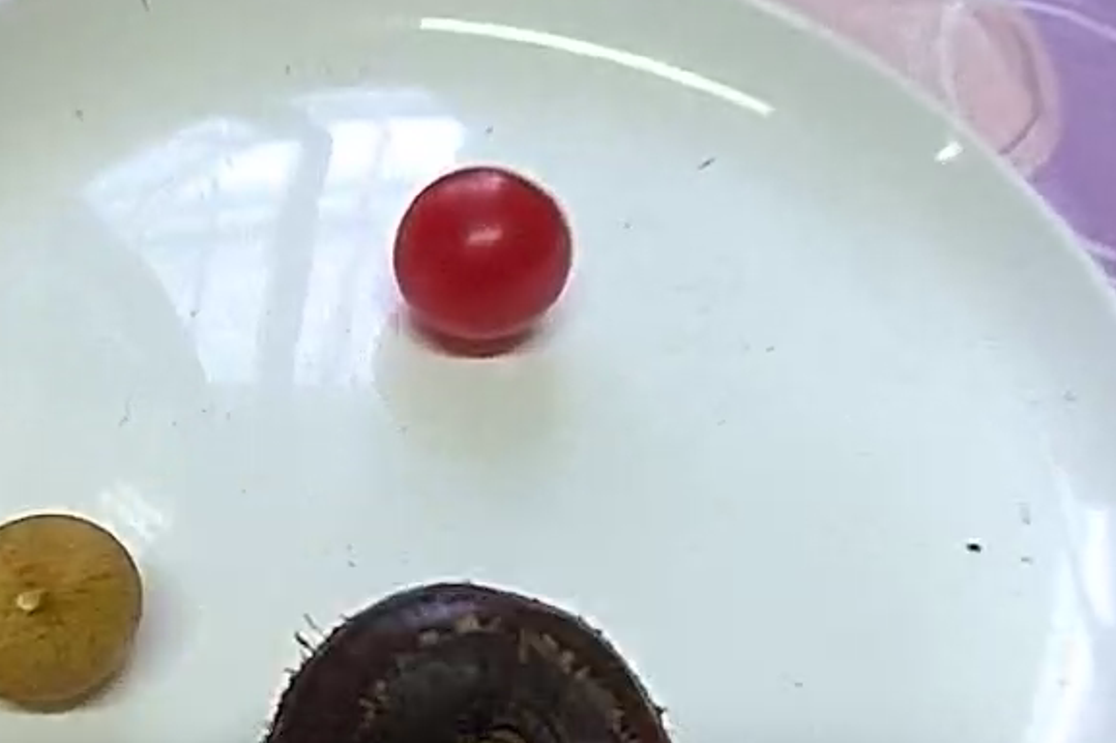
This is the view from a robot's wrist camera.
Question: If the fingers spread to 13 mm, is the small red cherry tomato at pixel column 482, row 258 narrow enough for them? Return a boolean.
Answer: false

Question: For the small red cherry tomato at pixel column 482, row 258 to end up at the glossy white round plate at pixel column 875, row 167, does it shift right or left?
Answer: right

